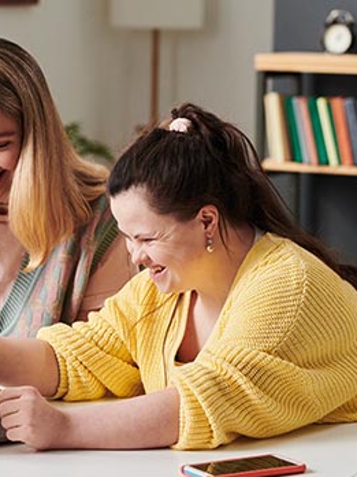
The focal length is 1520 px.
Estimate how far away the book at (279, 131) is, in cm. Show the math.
Edges: (275, 91), (279, 163)
Actual size ≈ 21.0 cm
Apparent size = √((279 - 275)² + (163 - 91)²) = 72 px
Distance = focal length · actual size / apparent size = 1520 · 21.0 / 72 = 443.3 cm
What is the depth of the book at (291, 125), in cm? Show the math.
Edges: (288, 95), (297, 162)
Actual size ≈ 19.7 cm
Apparent size = √((297 - 288)² + (162 - 95)²) = 68 px
Distance = focal length · actual size / apparent size = 1520 · 19.7 / 68 = 440.4 cm
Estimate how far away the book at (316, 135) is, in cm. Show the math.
Edges: (311, 96), (323, 165)
Actual size ≈ 20.2 cm
Apparent size = √((323 - 311)² + (165 - 96)²) = 70 px
Distance = focal length · actual size / apparent size = 1520 · 20.2 / 70 = 438.6 cm
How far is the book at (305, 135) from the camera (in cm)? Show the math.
Edges: (299, 96), (311, 165)
Actual size ≈ 20.4 cm
Apparent size = √((311 - 299)² + (165 - 96)²) = 70 px
Distance = focal length · actual size / apparent size = 1520 · 20.4 / 70 = 443.0 cm
